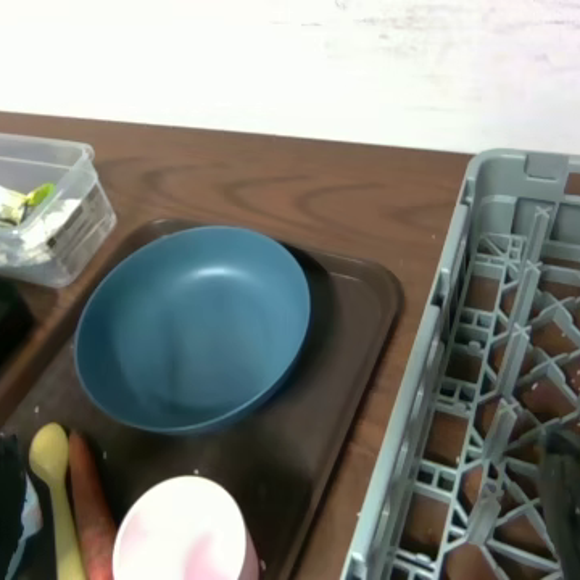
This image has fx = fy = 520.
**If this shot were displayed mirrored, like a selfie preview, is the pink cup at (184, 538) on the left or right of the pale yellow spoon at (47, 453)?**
Left

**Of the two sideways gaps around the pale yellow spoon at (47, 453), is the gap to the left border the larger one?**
No

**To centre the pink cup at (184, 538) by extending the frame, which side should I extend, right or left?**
Left

